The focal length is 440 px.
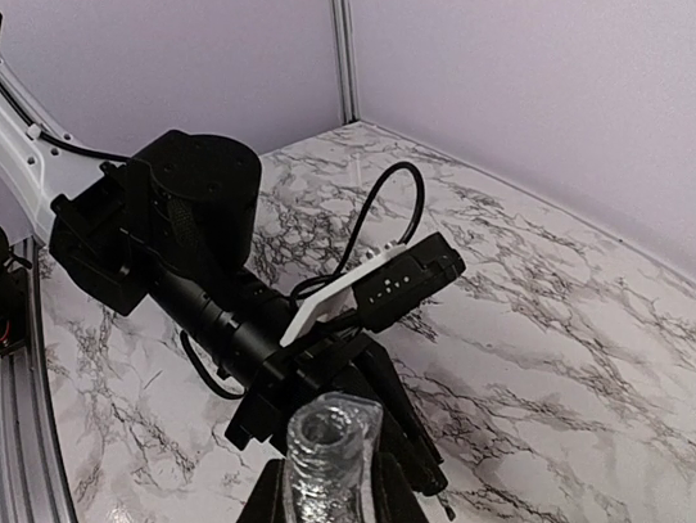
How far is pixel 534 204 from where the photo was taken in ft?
2.066

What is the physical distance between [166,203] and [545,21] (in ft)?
1.900

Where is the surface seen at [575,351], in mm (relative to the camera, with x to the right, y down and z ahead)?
(235, 92, 410)

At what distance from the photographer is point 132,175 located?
0.210 meters

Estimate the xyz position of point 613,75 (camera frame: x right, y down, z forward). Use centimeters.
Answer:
(35.3, -24.1, 47.8)

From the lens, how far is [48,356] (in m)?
0.448

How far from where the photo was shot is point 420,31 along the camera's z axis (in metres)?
0.723

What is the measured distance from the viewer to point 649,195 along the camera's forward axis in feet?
1.664

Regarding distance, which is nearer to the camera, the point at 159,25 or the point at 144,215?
the point at 144,215

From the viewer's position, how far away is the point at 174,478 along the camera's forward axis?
1.089 feet

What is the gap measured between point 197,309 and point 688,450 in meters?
0.430

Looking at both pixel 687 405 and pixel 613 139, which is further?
pixel 613 139

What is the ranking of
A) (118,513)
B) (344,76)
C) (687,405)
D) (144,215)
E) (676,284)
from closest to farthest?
(144,215), (118,513), (687,405), (676,284), (344,76)

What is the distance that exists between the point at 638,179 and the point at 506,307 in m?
0.279

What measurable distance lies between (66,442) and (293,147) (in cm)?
67.0

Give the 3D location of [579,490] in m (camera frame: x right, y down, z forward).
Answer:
(0.191, 0.186, 0.296)

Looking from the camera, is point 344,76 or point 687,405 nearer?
point 687,405

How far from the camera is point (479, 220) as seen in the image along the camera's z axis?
23.84 inches

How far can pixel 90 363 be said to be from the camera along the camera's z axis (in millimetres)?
440

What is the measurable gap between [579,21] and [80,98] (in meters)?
0.788

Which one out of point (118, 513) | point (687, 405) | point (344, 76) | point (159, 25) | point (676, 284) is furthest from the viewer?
point (344, 76)

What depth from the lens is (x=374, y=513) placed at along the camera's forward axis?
0.069 meters

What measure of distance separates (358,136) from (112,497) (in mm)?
760
